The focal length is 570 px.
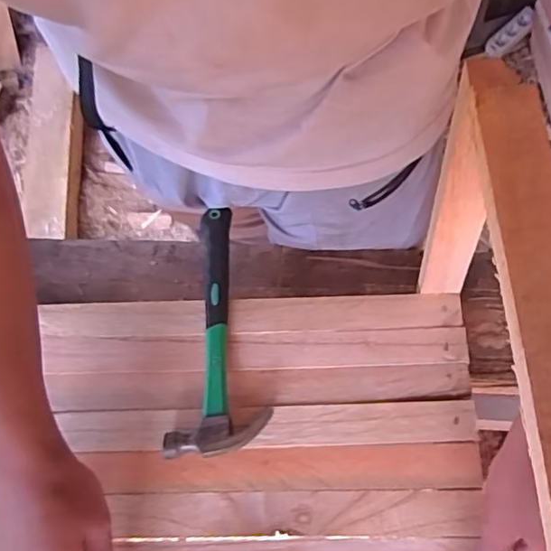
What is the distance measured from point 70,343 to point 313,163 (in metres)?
0.300

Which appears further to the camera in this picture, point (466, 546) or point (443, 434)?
point (443, 434)

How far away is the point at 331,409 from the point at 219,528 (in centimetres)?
14.2

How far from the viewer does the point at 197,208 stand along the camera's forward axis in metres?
0.641

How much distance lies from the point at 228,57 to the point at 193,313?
0.296m

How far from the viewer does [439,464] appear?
47.5 cm

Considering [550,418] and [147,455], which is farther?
[147,455]

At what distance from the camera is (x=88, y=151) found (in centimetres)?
155.5

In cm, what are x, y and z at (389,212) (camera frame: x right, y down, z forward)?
(11.8, -6.1, 56.9)

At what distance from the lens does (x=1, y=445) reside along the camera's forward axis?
41.0 centimetres

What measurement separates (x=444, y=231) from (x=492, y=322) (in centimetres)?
16.4

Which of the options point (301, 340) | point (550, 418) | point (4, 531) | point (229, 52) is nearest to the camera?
point (550, 418)

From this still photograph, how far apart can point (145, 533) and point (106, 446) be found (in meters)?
0.088

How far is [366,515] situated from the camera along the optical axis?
1.526ft

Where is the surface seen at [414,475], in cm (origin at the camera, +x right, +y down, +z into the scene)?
(12.3, 17.7, 47.4)

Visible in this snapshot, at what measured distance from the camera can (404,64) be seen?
1.522 feet

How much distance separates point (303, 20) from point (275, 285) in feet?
1.129

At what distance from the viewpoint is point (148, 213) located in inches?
57.78

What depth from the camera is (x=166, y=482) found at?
50.4cm

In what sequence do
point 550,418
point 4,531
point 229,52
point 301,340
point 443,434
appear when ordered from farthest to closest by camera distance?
point 301,340, point 443,434, point 4,531, point 229,52, point 550,418

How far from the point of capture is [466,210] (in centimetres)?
43.6

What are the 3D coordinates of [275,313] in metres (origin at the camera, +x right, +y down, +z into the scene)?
(0.002, 0.042, 0.575)
